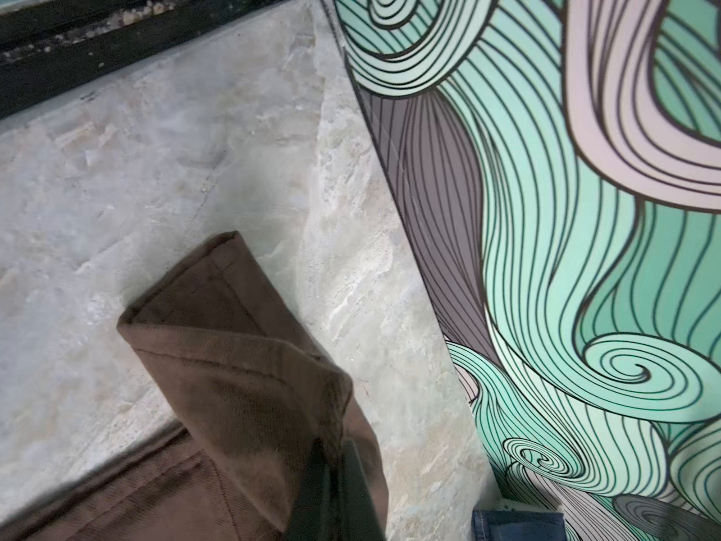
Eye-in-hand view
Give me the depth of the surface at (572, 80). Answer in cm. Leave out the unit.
22.0
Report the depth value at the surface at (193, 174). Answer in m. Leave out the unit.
0.171
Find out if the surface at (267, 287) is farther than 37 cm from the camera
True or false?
False
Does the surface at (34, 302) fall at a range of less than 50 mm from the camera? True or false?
False
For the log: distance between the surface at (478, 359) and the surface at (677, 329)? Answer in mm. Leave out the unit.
216
